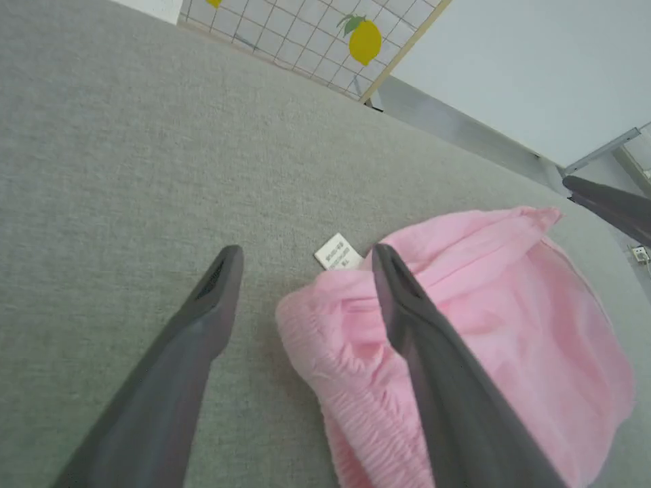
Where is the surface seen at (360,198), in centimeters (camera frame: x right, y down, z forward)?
(2.3, -3.1, 22.4)

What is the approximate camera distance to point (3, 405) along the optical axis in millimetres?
90

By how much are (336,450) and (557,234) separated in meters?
0.385

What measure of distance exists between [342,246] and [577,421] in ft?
0.592

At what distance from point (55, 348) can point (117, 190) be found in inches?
2.64

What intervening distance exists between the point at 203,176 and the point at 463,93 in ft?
3.831

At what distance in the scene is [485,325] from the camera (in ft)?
0.690

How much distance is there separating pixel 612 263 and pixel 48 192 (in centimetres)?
61.4

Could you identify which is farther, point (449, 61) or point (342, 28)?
point (449, 61)

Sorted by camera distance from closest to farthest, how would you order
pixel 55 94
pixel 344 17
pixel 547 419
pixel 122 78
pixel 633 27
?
1. pixel 55 94
2. pixel 122 78
3. pixel 547 419
4. pixel 344 17
5. pixel 633 27

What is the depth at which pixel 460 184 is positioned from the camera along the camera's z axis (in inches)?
12.43

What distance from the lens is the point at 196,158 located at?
16.6cm

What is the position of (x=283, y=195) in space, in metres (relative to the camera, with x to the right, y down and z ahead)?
(-0.024, -0.028, 0.187)

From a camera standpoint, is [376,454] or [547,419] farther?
[547,419]

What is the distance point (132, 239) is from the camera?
0.131m

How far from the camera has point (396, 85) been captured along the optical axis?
110.1cm

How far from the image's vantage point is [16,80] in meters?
0.131

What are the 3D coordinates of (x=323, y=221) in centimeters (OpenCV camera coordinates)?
(-0.2, -1.4, 19.5)

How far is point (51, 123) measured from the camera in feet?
0.431

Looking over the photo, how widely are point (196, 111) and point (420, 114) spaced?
109.4 centimetres

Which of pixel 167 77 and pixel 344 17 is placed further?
pixel 344 17

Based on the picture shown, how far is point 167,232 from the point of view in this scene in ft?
0.461

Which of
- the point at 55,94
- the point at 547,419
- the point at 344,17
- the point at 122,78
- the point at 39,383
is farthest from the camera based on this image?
the point at 344,17
